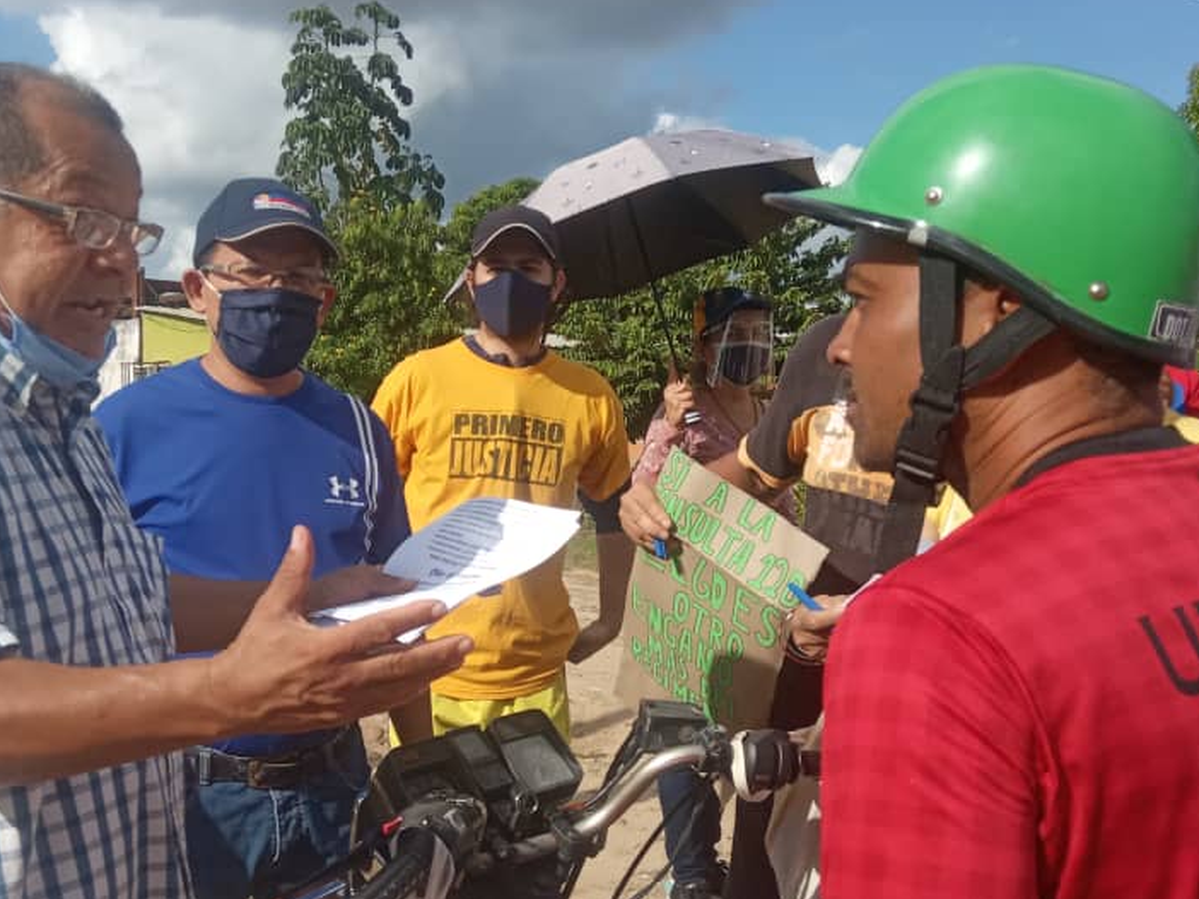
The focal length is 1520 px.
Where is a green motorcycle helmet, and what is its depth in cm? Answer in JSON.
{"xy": [1030, 235], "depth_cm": 103.4}
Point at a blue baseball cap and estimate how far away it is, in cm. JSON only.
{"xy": [258, 216], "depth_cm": 198.0}
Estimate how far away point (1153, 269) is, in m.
1.036
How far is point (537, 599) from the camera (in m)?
2.483
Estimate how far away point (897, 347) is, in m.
1.085
